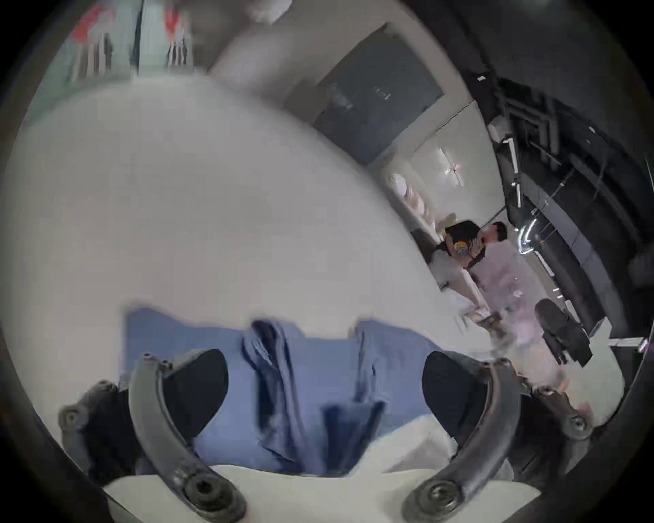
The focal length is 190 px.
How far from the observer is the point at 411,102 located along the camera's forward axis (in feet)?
6.827

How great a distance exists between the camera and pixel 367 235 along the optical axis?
0.543m

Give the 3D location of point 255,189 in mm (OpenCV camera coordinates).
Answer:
(-127, -127, 312)

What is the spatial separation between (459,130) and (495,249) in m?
4.911

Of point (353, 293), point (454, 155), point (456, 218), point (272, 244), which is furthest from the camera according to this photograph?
point (456, 218)

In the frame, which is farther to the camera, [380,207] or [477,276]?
[477,276]

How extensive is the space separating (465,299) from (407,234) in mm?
1828

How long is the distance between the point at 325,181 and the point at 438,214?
407.4 centimetres

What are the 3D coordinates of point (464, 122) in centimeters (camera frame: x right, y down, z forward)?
(240.6, -245.3, 224.6)

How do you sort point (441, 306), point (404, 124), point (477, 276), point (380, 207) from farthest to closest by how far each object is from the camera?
point (477, 276)
point (404, 124)
point (380, 207)
point (441, 306)

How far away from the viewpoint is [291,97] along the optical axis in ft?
4.432

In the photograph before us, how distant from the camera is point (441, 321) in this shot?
1.878 ft

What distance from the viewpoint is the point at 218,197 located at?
241 millimetres

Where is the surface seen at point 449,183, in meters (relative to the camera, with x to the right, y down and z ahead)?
(2.516, -1.609, 3.276)

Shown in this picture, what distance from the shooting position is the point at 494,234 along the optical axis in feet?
4.215

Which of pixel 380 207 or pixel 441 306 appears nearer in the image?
pixel 441 306

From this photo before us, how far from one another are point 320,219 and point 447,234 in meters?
1.726

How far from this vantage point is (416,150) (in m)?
2.725

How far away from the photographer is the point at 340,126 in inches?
92.94

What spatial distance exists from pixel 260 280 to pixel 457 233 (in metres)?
1.932

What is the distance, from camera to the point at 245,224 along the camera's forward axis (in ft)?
0.830

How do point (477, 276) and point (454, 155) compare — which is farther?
point (477, 276)

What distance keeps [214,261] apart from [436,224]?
484.8 centimetres
